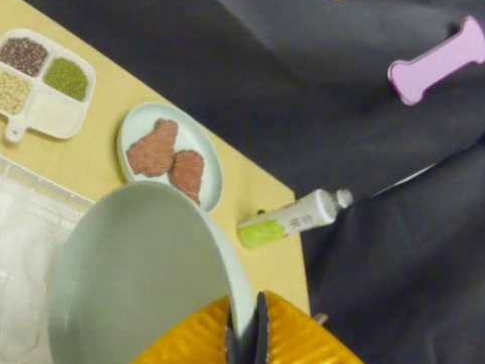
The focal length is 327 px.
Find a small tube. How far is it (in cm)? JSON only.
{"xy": [293, 220], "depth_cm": 50.1}
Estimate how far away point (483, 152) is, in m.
0.858
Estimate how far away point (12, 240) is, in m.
0.256
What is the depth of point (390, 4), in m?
0.528
